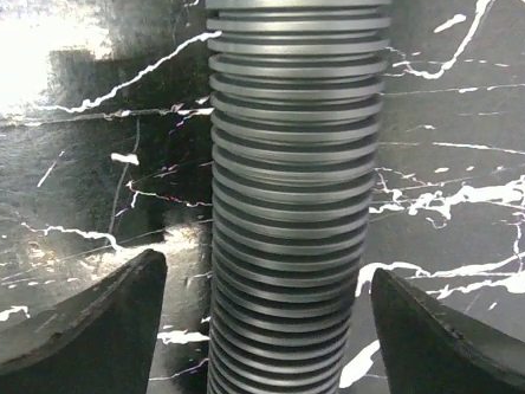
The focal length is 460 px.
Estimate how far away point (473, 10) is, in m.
0.151
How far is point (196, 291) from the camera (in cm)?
17.2
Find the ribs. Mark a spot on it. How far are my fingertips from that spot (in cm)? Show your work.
Where the fingertips would meet: at (264, 271), depth ≈ 14.9 cm
Ribs: at (295, 159), depth ≈ 11.0 cm
Forward = object depth - fingertip depth = 11.0 - 14.9 = -3.9 cm
Right of the fingertips ≈ 0.8 cm
Down from the fingertips ≈ -3.2 cm
Total distance = √(forward² + right² + down²) = √((-3.9)² + 0.8² + (-3.2)²) = 5.1 cm
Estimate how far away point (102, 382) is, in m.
0.091
